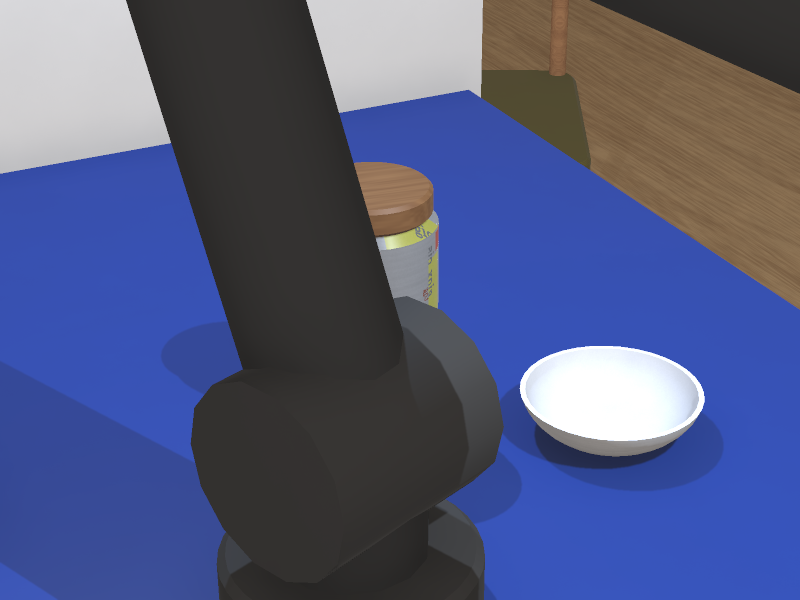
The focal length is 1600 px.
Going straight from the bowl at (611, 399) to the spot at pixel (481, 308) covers 14 centimetres.
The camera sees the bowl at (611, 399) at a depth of 91 centimetres.
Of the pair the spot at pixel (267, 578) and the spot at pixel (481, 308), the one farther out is the spot at pixel (481, 308).
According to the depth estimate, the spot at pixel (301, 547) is 68 centimetres from the camera.
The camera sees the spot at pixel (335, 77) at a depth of 131 centimetres.
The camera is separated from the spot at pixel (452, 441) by 69 centimetres.
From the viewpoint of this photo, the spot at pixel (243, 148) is 65 centimetres away.
